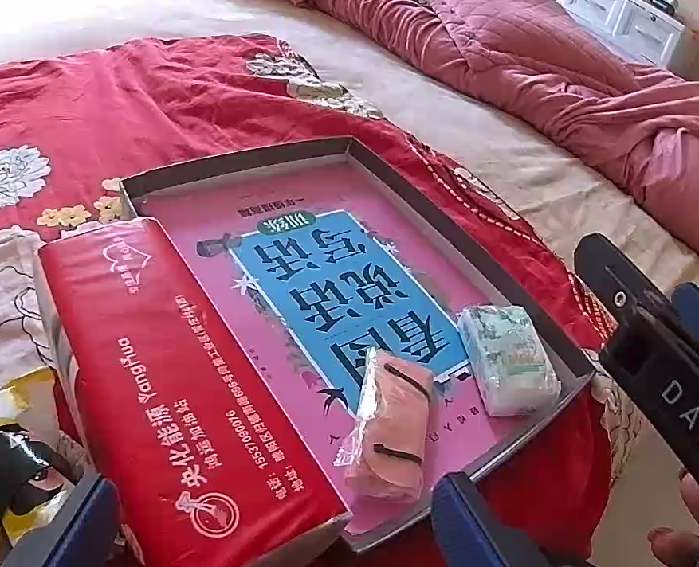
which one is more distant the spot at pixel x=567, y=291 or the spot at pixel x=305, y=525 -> Probably the spot at pixel x=567, y=291.
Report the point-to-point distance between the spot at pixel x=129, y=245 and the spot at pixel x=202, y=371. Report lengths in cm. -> About 8.1 cm.
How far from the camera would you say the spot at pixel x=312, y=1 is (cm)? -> It's roughly 93.9 cm from the lens.
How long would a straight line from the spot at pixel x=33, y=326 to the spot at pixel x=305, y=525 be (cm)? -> Around 21.8 cm.
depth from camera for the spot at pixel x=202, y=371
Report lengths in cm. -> That's 18.2 cm.
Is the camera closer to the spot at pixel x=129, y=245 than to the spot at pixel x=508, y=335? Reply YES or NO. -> YES
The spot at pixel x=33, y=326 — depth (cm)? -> Roughly 25.6 cm from the viewpoint.
